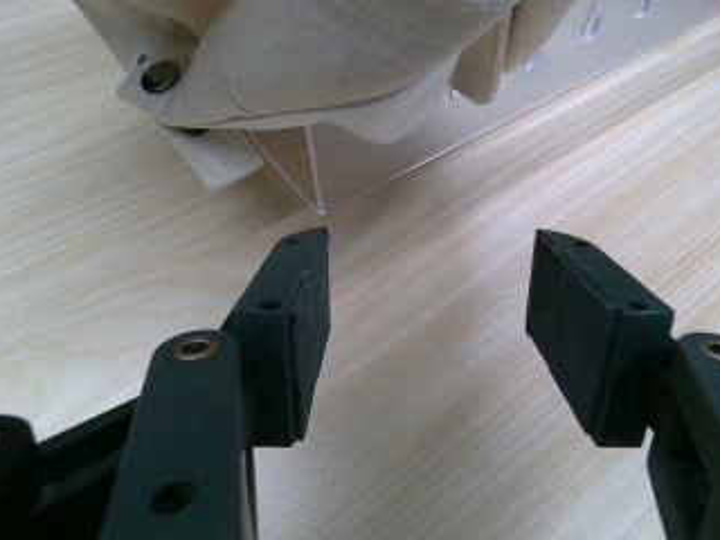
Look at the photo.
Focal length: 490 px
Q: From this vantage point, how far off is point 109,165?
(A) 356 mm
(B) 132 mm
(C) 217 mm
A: (C) 217 mm
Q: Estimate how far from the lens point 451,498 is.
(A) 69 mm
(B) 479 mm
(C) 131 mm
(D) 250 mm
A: (C) 131 mm
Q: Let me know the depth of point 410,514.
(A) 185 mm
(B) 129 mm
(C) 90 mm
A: (B) 129 mm
